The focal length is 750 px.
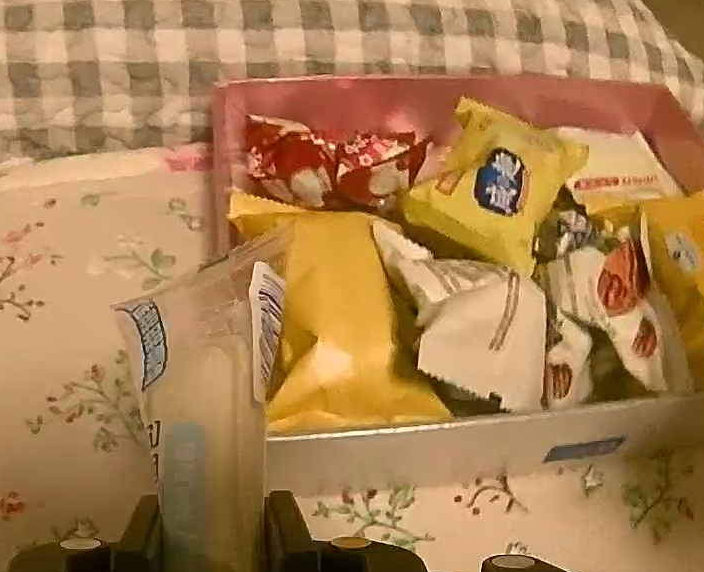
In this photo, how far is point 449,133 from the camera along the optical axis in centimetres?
38.6

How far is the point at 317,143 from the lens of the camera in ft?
1.093

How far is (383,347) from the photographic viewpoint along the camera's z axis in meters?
0.257

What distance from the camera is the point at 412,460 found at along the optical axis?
0.248m

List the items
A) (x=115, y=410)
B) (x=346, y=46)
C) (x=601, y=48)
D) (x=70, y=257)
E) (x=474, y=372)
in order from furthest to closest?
1. (x=601, y=48)
2. (x=346, y=46)
3. (x=70, y=257)
4. (x=115, y=410)
5. (x=474, y=372)

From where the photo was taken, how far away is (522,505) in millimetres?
269

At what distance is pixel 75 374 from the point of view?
280 mm

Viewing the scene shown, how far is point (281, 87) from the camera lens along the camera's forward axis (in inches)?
13.88

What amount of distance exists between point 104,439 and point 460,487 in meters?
0.135

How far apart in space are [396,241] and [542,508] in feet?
0.380

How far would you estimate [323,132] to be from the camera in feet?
1.195

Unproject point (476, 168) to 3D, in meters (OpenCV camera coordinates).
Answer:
(0.053, -0.049, 0.308)

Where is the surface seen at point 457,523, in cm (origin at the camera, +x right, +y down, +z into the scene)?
(4.0, 8.5, 26.2)

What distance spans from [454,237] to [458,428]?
0.093 meters

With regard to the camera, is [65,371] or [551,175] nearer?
[65,371]

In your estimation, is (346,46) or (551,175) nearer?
(551,175)

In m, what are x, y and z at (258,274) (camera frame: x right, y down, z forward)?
(-0.019, -0.002, 0.154)

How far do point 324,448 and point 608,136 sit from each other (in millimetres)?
257

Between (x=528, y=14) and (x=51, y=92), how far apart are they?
26.4cm

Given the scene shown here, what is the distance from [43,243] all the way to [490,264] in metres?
0.198

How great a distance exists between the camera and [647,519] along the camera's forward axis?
26.6 cm

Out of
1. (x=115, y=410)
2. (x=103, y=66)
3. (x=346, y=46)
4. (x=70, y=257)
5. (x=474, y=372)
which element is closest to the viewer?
(x=474, y=372)

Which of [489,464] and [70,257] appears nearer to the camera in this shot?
[489,464]
